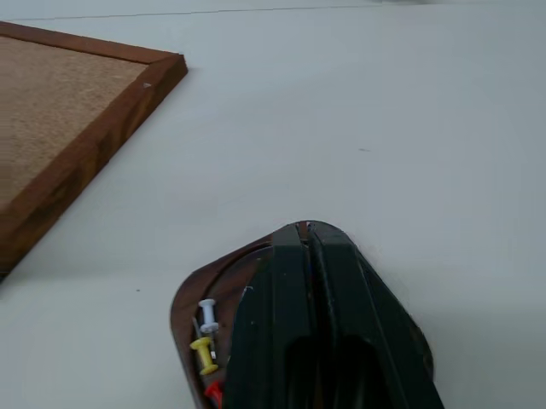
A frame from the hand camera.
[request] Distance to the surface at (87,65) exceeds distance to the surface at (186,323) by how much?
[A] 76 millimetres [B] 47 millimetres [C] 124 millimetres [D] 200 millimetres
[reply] C
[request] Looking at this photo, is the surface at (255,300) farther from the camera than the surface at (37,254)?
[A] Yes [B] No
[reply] B
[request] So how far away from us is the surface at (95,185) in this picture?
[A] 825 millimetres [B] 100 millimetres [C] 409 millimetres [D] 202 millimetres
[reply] D
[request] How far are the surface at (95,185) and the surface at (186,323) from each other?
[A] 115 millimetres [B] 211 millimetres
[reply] A
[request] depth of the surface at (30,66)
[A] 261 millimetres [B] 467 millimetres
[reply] A
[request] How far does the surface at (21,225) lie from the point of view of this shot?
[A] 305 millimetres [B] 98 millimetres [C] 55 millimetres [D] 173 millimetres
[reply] D
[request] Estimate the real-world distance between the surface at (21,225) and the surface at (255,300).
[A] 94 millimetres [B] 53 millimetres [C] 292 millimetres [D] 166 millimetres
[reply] D
